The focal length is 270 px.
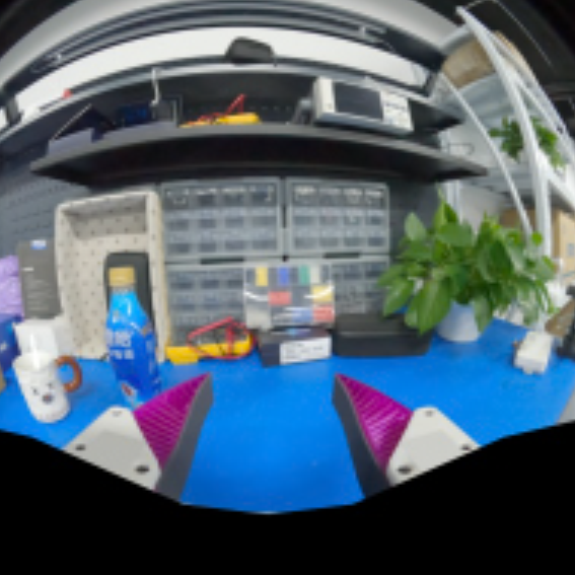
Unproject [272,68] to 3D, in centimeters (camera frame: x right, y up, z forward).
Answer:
(-2.6, 51.8, 46.9)

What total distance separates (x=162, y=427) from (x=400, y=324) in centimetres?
52.4

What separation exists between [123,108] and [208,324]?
61.4 cm

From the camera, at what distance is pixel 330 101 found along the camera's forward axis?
0.386 m

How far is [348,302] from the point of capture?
0.671 m

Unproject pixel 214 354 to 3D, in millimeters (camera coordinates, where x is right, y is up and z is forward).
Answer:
(-144, -136, 508)

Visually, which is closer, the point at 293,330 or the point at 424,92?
the point at 293,330

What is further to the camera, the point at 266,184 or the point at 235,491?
the point at 266,184

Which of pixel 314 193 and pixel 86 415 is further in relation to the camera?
pixel 314 193

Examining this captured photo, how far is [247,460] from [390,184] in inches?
33.36

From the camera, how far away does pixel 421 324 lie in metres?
0.433

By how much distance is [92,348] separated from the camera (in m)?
0.487

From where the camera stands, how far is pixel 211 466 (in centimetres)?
23.6

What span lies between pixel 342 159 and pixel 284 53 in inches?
19.22

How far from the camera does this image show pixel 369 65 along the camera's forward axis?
709mm

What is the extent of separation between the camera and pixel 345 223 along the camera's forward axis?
2.050 feet

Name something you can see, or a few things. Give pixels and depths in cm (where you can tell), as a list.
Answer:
- beige box (117, 247)
- white mug (44, 381)
- potted plant (466, 269)
- blue label (129, 339): 23.7 cm
- grey drawer cabinet (272, 232): 59.1 cm
- small box (290, 305): 56.7 cm

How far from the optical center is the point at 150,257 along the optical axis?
1.506 ft
